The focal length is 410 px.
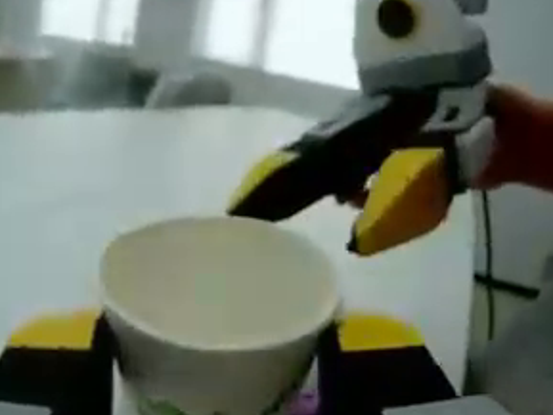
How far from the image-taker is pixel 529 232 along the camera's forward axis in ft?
7.127

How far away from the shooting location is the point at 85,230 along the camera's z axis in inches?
19.20

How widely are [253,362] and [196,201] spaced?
61.2cm

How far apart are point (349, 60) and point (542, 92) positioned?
127.2cm

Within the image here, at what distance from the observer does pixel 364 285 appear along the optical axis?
51.7 cm

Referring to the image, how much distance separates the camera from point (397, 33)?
200 mm

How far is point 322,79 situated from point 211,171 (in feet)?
6.288

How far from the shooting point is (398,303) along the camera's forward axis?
49.1 cm

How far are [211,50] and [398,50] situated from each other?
9.544 feet

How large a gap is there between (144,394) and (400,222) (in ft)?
0.302

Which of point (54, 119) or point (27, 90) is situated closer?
point (54, 119)

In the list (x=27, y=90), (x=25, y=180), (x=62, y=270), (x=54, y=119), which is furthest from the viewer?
(x=27, y=90)

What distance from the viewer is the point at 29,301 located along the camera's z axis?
0.327 m

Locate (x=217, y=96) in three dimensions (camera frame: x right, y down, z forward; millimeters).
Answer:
(-400, -758, 2685)

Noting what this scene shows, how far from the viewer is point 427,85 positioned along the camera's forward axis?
20.7 cm

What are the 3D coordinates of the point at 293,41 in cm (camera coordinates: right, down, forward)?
(13.9, -111.3, 258.4)

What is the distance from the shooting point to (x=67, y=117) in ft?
3.470

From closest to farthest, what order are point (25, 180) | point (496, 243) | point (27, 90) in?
point (25, 180) → point (496, 243) → point (27, 90)

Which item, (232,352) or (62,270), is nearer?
(232,352)

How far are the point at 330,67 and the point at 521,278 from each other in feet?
6.156

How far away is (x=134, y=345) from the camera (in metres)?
0.085

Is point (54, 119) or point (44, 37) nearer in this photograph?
point (54, 119)

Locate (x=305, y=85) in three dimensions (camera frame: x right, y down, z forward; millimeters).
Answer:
(204, -808, 2626)
